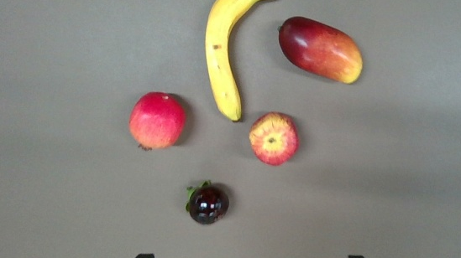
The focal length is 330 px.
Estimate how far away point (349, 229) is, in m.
0.520
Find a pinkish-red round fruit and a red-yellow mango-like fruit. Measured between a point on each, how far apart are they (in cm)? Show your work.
Pinkish-red round fruit: pixel (158, 119), depth ≈ 43.4 cm
Red-yellow mango-like fruit: pixel (322, 48), depth ≈ 41.2 cm
Offset across the image ≈ 23.3 cm
Depth offset = 43.4 − 41.2 = 2.2 cm
Distance = √(offset across the image² + depth offset²) = √(23.3² + 2.2²) = 23.4 cm
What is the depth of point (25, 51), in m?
0.487
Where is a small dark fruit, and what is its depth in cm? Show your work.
Position in the image: (208, 203)
Opposite edges: (193, 218), (221, 190)
Apparent size = √((221 − 193)² + (218 − 190)²) = 40 px
Real size ≈ 5.8 cm
Distance = focal length × real size / apparent size = 330 × 5.8 / 40 = 47.9 cm
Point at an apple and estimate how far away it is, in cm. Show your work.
Position in the image: (273, 136)
Opposite edges: (261, 116), (287, 161)
Apparent size = √((287 − 261)² + (161 − 116)²) = 52 px
Real size ≈ 6.9 cm
Distance = focal length × real size / apparent size = 330 × 6.9 / 52 = 43.8 cm
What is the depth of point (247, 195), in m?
0.519
